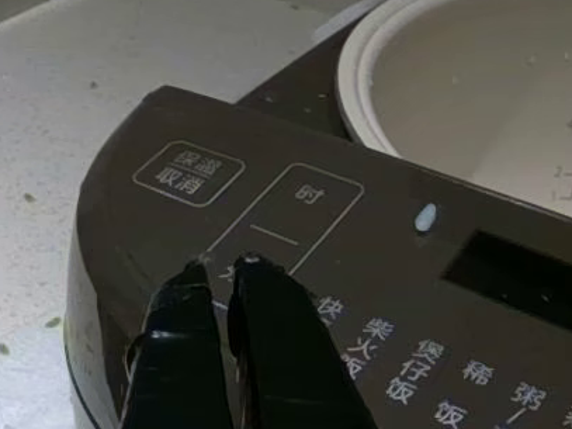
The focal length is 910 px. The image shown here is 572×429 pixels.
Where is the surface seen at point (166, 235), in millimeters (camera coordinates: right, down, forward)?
(-26, 5, 192)

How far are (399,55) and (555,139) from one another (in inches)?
4.54

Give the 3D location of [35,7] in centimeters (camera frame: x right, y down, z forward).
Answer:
(-20.5, -16.6, 74.3)

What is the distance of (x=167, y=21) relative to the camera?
2.425 feet

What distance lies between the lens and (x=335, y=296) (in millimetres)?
179

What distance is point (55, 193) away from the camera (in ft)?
1.767

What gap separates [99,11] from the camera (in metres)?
0.745

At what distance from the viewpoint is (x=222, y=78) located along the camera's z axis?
667 mm

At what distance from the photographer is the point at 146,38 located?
71.0 cm

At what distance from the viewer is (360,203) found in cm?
20.1

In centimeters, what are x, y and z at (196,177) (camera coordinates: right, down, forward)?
(-2.1, -0.8, 20.6)

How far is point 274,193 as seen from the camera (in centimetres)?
20.3

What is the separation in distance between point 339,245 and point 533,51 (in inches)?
9.59

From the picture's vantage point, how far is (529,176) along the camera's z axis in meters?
0.432
